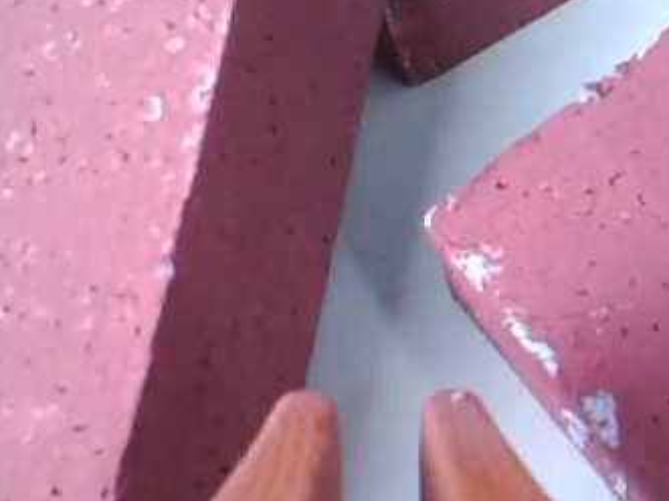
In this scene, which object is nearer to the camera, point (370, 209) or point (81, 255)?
point (81, 255)

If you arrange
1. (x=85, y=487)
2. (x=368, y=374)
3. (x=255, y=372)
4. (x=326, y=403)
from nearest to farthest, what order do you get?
(x=326, y=403)
(x=85, y=487)
(x=255, y=372)
(x=368, y=374)

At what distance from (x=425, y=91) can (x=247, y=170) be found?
9.0cm

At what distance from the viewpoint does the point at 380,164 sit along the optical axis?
238mm

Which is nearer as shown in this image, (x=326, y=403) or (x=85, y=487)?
(x=326, y=403)

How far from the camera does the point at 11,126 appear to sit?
0.17m

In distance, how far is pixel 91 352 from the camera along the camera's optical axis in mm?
154

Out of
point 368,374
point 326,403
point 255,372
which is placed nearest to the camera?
point 326,403

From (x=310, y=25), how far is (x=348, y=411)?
3.44 inches

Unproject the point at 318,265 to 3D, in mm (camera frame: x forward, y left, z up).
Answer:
(190, 3, -3)

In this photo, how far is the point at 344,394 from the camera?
220mm

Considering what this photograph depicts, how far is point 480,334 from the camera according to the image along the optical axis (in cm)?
21.7

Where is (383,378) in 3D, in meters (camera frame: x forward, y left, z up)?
(0.219, -0.011, -0.028)

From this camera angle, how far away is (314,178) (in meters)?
0.18

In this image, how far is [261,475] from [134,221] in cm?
6.9

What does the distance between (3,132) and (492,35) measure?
121 mm

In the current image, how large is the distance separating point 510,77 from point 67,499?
14.3cm

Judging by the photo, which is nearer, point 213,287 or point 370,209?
point 213,287

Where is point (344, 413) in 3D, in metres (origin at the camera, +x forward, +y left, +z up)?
(0.219, -0.002, -0.035)

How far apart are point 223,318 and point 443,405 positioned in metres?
0.06

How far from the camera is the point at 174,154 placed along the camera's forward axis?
0.15 metres

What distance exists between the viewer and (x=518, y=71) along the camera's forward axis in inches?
9.40

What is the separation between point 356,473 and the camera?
213 mm
